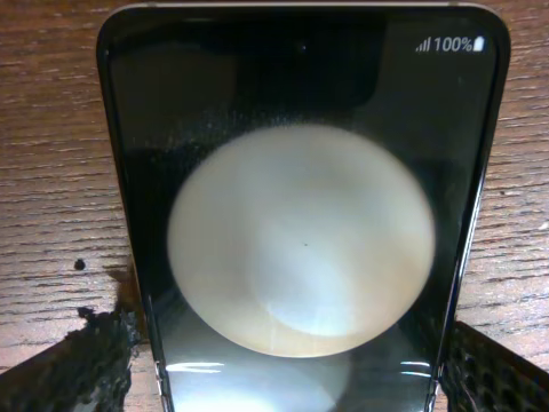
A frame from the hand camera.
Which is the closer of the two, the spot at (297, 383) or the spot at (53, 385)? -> spot at (53, 385)
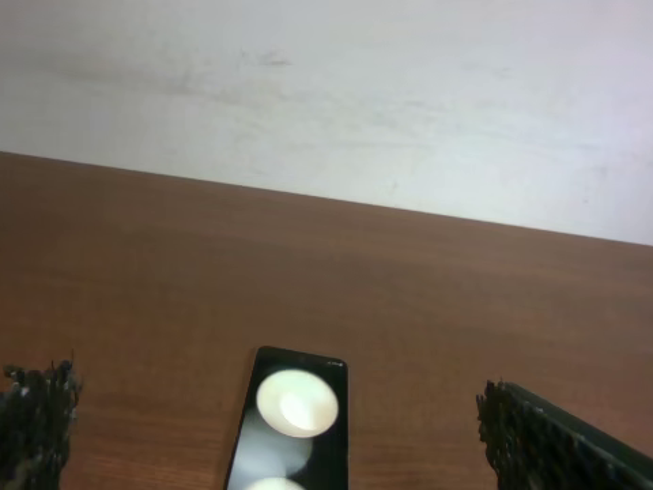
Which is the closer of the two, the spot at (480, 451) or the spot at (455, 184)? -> spot at (480, 451)
